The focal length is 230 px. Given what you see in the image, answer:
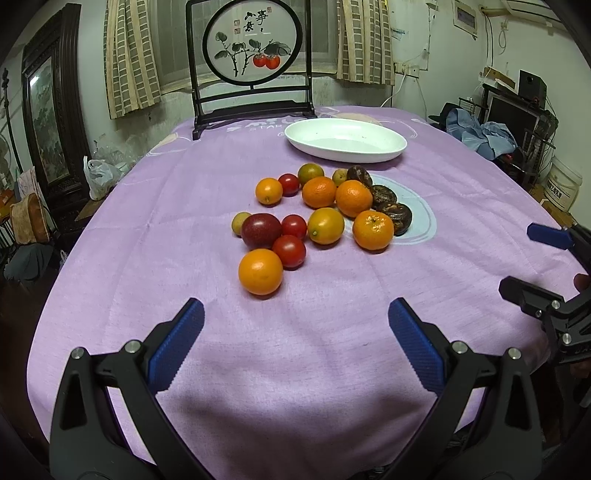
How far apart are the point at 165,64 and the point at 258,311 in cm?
145.6

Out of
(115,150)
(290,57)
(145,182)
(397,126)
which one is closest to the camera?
(145,182)

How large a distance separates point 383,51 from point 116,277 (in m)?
1.363

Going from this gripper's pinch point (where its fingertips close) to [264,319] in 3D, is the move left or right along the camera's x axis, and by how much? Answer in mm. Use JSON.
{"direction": "left", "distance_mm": 24}

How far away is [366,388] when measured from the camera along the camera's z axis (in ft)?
0.390

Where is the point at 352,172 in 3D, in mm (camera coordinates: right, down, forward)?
(79, -85, 297)

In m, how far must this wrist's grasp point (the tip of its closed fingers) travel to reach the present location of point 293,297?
0.059

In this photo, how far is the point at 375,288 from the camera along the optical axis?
0.616 feet

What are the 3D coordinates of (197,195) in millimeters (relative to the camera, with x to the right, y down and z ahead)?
(-144, -58, 311)

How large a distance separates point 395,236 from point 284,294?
0.140 metres

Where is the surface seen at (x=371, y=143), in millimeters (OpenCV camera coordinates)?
(170, -204, 461)

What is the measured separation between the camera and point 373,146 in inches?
17.84

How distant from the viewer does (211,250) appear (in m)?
0.229

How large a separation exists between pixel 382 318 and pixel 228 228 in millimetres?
190

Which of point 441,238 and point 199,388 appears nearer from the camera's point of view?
point 199,388

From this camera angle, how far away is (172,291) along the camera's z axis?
0.187 m

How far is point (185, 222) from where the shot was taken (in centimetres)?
26.5

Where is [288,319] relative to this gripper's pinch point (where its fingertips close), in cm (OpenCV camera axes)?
(-0.5, 3.2, 3.9)

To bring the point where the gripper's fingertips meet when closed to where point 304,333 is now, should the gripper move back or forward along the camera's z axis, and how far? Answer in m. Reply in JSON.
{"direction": "forward", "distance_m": 0.028}

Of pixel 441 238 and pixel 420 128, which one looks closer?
pixel 441 238

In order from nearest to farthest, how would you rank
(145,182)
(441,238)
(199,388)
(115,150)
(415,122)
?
1. (199,388)
2. (441,238)
3. (145,182)
4. (415,122)
5. (115,150)

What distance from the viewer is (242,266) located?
17.7cm

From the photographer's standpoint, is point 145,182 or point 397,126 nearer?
point 145,182

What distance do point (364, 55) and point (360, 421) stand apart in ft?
4.172

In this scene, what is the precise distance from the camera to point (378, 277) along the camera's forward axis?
0.197 metres

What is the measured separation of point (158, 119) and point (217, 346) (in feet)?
4.541

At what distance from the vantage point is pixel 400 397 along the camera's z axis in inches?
4.31
